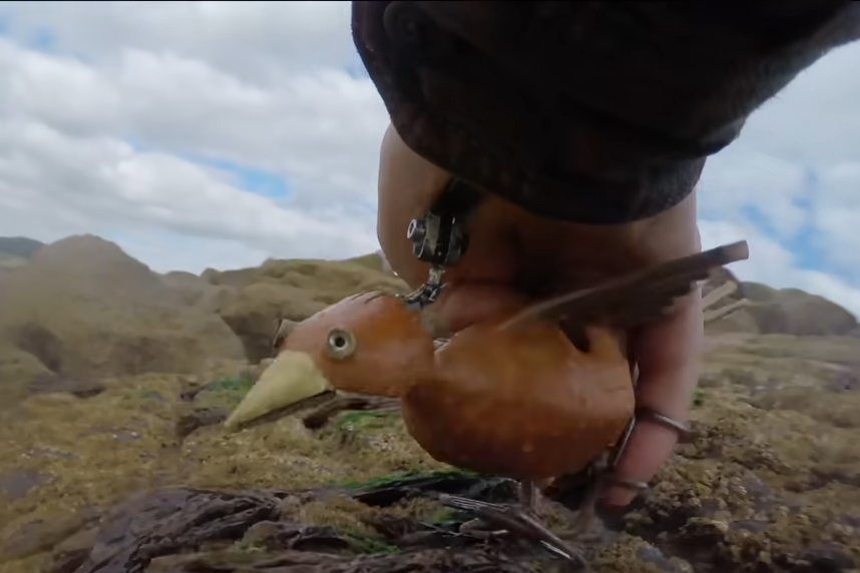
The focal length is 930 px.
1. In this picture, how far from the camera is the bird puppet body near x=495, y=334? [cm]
I'd say 28 cm.
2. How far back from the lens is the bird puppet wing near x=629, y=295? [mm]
The depth is 273 mm.
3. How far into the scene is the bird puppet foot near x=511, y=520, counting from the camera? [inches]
Roughly 13 in.
